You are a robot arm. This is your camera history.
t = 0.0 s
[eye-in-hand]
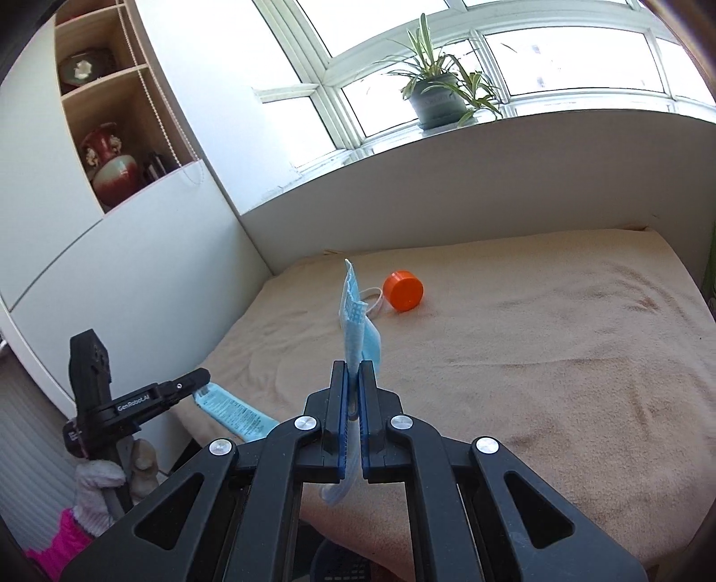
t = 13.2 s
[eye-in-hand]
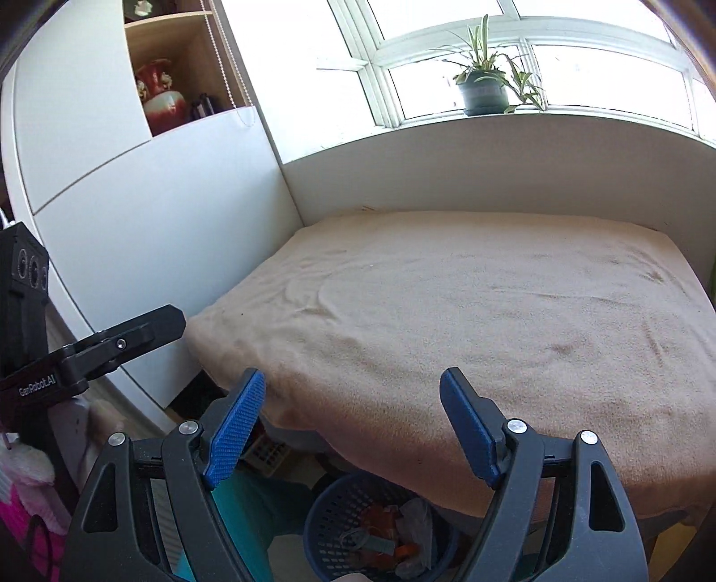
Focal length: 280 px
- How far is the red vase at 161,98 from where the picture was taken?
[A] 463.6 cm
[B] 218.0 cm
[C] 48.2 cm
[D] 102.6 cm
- C
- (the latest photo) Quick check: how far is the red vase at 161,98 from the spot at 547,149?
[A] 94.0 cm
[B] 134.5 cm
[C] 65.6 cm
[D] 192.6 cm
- A
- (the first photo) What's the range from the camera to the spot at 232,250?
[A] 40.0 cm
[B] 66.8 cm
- B
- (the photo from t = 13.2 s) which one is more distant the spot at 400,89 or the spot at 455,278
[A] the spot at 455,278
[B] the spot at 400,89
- B
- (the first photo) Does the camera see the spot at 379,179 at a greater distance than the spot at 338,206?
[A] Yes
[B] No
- B
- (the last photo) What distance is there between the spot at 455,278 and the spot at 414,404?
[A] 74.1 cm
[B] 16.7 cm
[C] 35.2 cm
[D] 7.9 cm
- B
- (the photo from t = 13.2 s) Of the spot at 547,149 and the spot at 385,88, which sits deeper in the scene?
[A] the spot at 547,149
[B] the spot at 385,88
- B
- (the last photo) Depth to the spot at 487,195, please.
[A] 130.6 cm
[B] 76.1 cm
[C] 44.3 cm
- C
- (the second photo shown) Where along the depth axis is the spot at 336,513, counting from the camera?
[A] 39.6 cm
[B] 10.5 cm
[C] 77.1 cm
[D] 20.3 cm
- A
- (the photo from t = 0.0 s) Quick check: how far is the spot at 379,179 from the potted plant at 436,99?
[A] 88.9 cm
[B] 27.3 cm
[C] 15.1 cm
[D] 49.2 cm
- B
